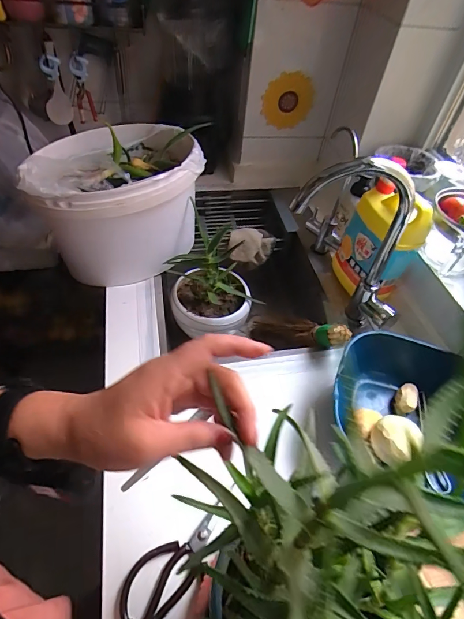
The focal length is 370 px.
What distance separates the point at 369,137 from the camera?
0.853 meters

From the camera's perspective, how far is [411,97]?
0.806 m

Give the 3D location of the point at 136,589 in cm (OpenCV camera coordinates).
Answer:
(-11.5, 33.5, 45.3)

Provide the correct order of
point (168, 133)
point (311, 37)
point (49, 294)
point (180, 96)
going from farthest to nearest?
point (49, 294)
point (180, 96)
point (311, 37)
point (168, 133)

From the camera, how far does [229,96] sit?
2.978 feet

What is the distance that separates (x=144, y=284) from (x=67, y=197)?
0.243 meters

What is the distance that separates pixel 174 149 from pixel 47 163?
0.233 metres

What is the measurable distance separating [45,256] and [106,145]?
15.69 inches

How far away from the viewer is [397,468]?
0.209 metres

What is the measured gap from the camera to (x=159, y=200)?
64.5cm

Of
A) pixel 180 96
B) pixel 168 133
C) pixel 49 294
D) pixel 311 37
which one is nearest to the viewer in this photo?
pixel 168 133

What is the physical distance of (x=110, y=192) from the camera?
0.601m

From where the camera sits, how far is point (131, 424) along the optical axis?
0.235 meters

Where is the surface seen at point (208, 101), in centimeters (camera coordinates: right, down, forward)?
(-6.3, -54.3, 93.0)

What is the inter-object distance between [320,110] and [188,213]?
504mm

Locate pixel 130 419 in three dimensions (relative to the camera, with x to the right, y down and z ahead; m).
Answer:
(-0.065, 0.069, 0.235)

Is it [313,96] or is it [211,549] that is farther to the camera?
[313,96]

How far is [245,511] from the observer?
285 millimetres

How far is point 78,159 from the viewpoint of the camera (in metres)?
0.668

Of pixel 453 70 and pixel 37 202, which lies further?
pixel 453 70

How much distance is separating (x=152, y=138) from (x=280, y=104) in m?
0.375

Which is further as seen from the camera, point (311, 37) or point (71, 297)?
point (71, 297)

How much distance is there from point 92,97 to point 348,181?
740 mm
